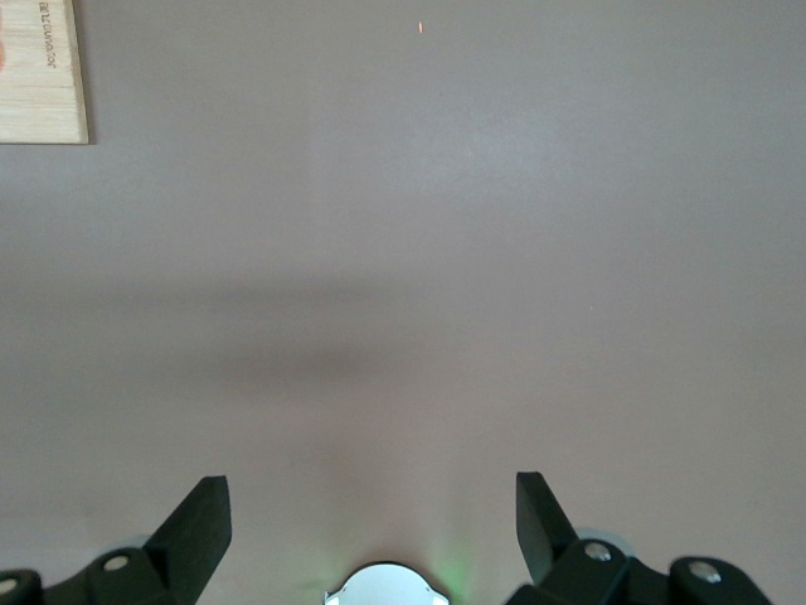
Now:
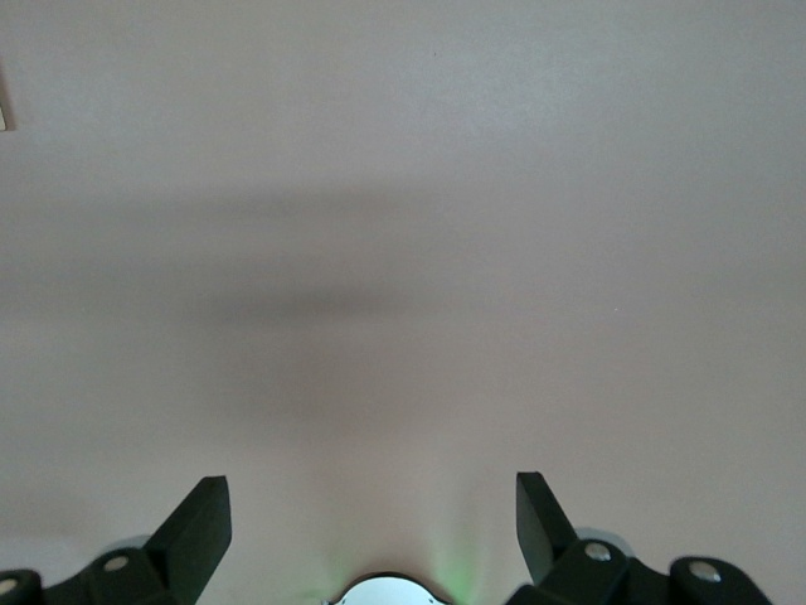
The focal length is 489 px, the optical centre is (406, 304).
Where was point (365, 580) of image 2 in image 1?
[365, 568]
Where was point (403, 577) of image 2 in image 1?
[402, 565]
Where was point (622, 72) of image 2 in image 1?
[594, 114]
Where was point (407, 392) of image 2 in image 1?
[412, 381]
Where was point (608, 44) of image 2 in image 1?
[582, 92]
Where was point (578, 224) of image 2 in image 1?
[561, 235]
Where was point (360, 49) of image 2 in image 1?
[387, 89]
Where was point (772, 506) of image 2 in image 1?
[740, 500]
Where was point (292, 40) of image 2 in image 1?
[333, 80]
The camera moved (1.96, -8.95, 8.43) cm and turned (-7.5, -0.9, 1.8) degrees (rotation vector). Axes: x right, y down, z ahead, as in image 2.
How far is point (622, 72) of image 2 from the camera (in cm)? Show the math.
Same point in image 1: (594, 114)
Lens distortion: small
Without the rotation = (594, 114) rotated by (7.5, 0.9, -1.8) degrees = (608, 28)
Parallax in y = 28 - 72 = -44 px
Pixels from centre = 28 - 304 = -276 px
Depth = (focal length * move down - pixels from centre * move ahead) / parallax = (489 * (-8.95) - (-276) * 8.43) / (-44) = (-4376.55 - (-2326.68)) / (-44) = -2049.87 / (-44) = 46.6 cm
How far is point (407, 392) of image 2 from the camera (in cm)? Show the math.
Same point in image 1: (412, 381)
Lens distortion: small
Without the rotation = (412, 381) rotated by (7.5, 0.9, -1.8) degrees = (421, 316)
Parallax in y = 316 - 392 = -76 px
Pixels from centre = 316 - 304 = 12 px
Depth = (focal length * move down - pixels from centre * move ahead) / parallax = (489 * (-8.95) - 12 * 8.43) / (-76) = (-4376.55 - 101.16) / (-76) = -4477.71 / (-76) = 58.9 cm
